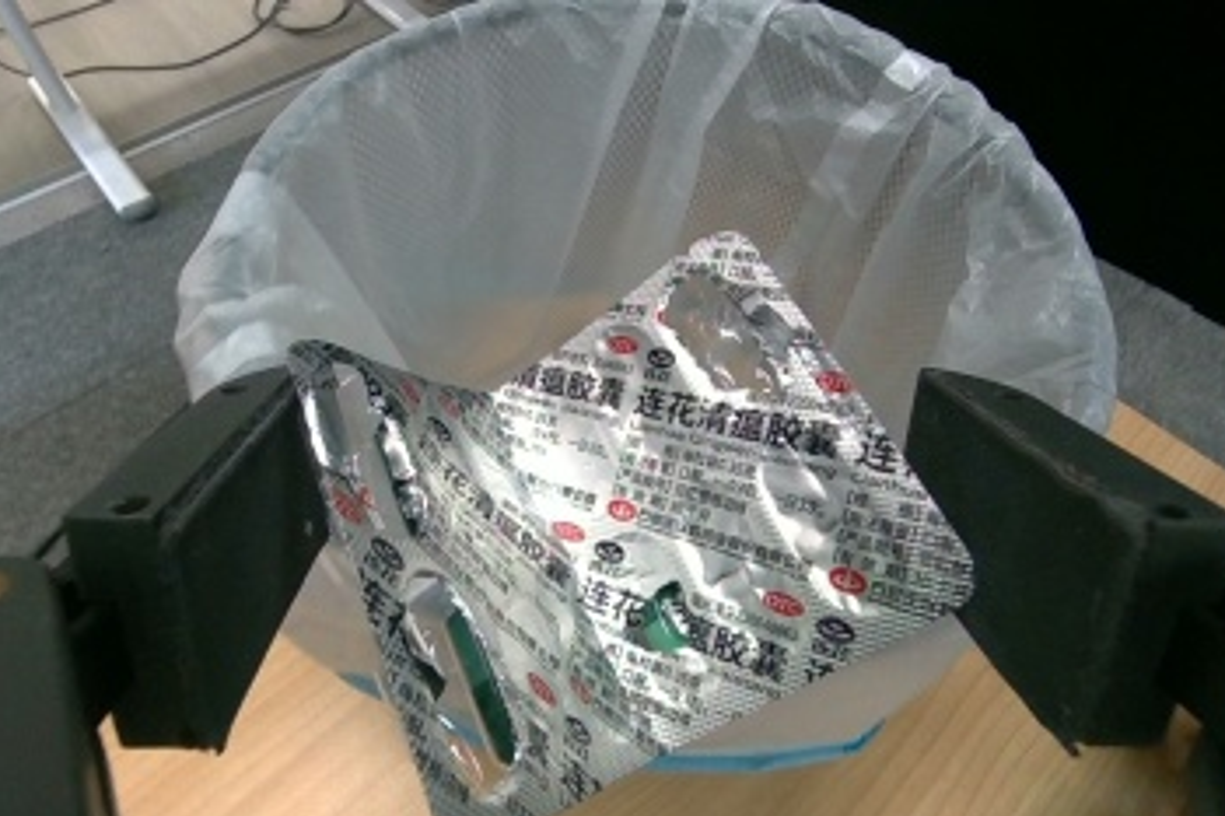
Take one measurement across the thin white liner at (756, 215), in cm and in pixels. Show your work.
Actual size: about 22.9 cm
Edge pixels: (239, 182), (1084, 236)
Size in pixels = sqrt((1084 - 239)^2 + (236 - 182)^2) = 847 px
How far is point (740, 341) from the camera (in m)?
0.088
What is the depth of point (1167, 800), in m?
0.378
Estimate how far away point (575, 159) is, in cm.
29.7
